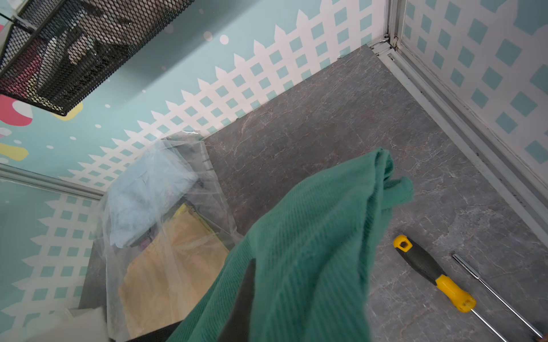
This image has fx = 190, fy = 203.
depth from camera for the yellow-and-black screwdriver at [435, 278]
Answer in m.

The depth of the yellow-and-black screwdriver at [435, 278] is 0.277 meters.

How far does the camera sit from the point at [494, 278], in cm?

Relative to the camera, the point at [494, 278] sits at a depth of 27.0 centimeters.

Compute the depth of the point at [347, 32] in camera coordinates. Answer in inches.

From the lens, the point at [347, 32] is about 20.2 inches away.

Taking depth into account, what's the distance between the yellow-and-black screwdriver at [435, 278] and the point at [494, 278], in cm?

The direct distance between the yellow-and-black screwdriver at [435, 278] and the point at [494, 278] works out to 7.7 centimeters.

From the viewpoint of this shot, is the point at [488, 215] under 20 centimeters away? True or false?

false

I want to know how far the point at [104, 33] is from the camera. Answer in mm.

The point at [104, 33] has a depth from the camera of 269 millimeters.

